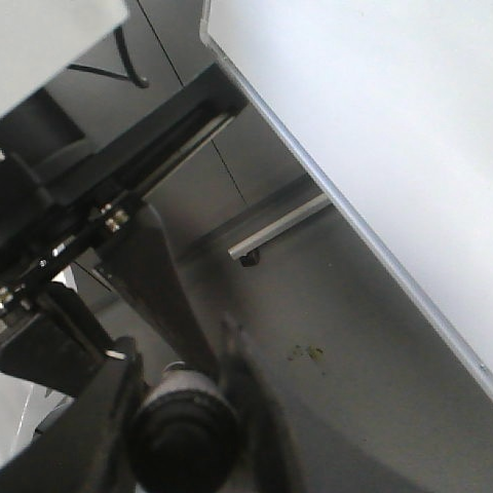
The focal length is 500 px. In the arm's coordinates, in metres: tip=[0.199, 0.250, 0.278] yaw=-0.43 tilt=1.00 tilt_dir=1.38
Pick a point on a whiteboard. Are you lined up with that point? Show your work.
Whiteboard: at (384, 92)
Spot straight below the gripper: (187, 373)
Gap right in the picture: about 0.100 m
Gap up in the picture: about 0.305 m
Picture right, in the arm's axes = (cos(yaw), sin(yaw)) = (cos(-0.43), sin(-0.43)) = (0.909, -0.417)
Picture up, in the arm's axes = (-sin(yaw), cos(yaw)) = (0.417, 0.909)
Move = gap right * picture right + gap up * picture up = 0.100 * (0.909, -0.417) + 0.305 * (0.417, 0.909) = (0.218, 0.236) m
New position = tip + move = (0.199, 0.250) + (0.218, 0.236) = (0.417, 0.486) m
Distance to move = sqrt(0.218^2 + 0.236^2) = 0.321 m
Lined up (within 0.02 m)? 0.321 >= 0.02, so no
